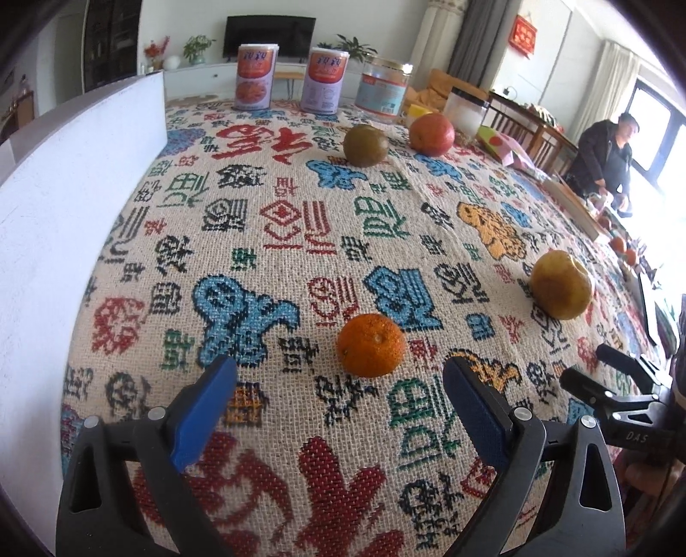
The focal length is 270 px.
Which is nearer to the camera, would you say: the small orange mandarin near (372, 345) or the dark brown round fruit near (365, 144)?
The small orange mandarin
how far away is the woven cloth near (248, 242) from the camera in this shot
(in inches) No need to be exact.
7 in
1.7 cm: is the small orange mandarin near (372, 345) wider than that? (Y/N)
Y
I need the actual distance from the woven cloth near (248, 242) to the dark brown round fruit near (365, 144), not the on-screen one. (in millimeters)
159 mm
